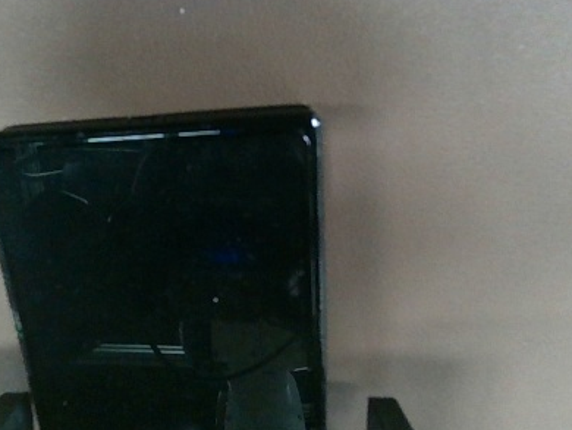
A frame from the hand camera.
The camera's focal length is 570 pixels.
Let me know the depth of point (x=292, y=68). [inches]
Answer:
4.6 inches
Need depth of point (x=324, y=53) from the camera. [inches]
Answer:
4.6 inches
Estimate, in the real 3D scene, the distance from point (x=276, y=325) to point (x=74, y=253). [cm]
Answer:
4.7 centimeters
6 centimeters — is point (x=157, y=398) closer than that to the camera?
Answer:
no
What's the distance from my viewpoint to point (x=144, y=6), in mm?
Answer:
111 millimeters
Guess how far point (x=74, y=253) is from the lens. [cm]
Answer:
11.9 centimeters
